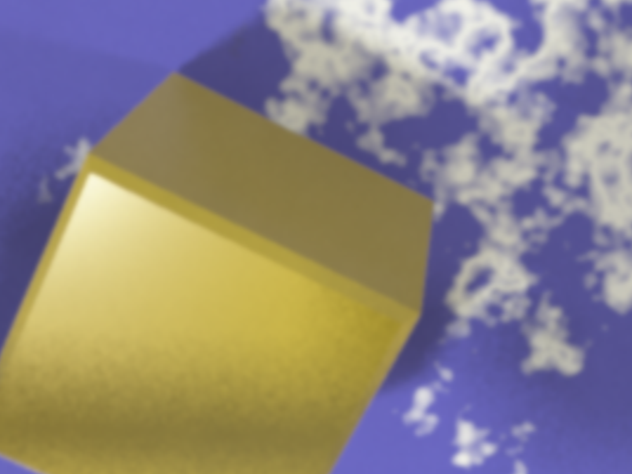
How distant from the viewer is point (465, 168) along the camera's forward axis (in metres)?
0.131

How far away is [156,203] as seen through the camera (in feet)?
0.338

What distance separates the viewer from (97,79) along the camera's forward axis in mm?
133

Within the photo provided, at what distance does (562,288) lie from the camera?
0.442 feet

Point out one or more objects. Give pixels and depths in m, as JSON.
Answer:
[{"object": "cube", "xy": [208, 324], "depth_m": 0.106}]

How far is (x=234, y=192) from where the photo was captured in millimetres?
110

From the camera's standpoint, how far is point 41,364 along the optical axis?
0.110 meters

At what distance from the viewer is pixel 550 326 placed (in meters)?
0.137
